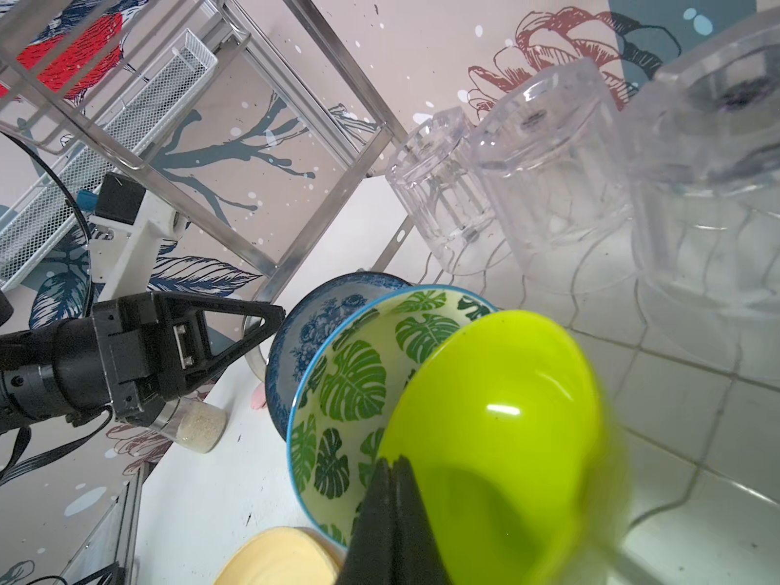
Operator: What horizontal-and-vertical displacement aligns the gripper with the yellow plate seen at (x=282, y=557)? No need to be exact. Use a full sentence.
Robot: In its own frame, the gripper should go toward the yellow plate seen at (x=282, y=557) by 8 cm left and 19 cm down.
Operator: Camera view: the blue-white bowl seen at (x=344, y=293) left or right of the gripper? Use a full sentence.
Robot: Horizontally, the blue-white bowl seen at (x=344, y=293) is offset from the gripper to the left.
Operator: Does the hand's line of travel pass the leaf bowl seen at (x=373, y=352) at a distance of 0.96 cm or less?
Robot: no
Operator: Ignoring left-right and up-down, how far ahead of the fingers along the gripper's axis is the yellow plate seen at (x=282, y=557)? No need to be exact. Use a full sentence.
Robot: Looking down the gripper's axis, the fingertips are behind the yellow plate seen at (x=282, y=557) by 7 cm.
Operator: How much reach is still needed along the approach axis to get level with the leaf bowl seen at (x=373, y=352)? No need to be exact. Use a full sentence.
Robot: The axial distance from the jaws to the leaf bowl seen at (x=373, y=352) is 8 cm.
Operator: Ignoring left-right and up-down, how far ahead of the fingers along the gripper's axis is the blue-white bowl seen at (x=344, y=293)? No need to be exact. Use a full sentence.
Robot: Only counting the approach direction, the blue-white bowl seen at (x=344, y=293) is forward of the fingertip plane by 14 cm.
